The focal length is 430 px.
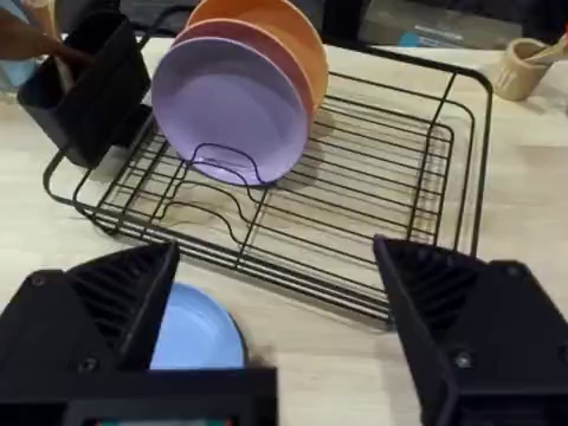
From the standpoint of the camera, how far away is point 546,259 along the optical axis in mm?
492

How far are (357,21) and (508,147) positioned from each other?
138.6 centimetres

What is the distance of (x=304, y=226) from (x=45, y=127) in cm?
29.4

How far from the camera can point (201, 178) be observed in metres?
0.527

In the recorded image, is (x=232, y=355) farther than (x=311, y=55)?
No

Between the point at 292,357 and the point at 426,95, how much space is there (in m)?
0.372

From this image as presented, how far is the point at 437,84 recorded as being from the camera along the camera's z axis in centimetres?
62.2

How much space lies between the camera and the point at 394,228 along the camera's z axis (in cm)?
50.1

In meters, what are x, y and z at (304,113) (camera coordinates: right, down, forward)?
(0.021, -0.101, 0.434)

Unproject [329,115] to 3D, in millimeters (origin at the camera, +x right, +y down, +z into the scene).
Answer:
(61, -132, 584)

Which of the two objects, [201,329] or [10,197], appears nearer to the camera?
[201,329]

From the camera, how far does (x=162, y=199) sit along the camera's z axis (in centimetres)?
50.7

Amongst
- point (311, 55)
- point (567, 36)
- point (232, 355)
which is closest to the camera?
point (232, 355)

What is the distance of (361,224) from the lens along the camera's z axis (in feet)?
1.652

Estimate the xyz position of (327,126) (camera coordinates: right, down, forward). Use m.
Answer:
(0.057, -0.116, 0.576)

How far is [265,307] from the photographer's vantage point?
17.76 inches

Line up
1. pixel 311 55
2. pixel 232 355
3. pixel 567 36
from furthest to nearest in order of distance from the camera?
pixel 567 36, pixel 311 55, pixel 232 355

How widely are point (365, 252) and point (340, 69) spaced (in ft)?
0.963

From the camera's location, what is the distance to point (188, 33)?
1.410 feet

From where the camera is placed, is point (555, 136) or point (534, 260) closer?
point (534, 260)

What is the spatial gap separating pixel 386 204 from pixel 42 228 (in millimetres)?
400

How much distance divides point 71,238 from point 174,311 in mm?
153

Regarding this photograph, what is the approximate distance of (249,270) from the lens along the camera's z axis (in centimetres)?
47.2
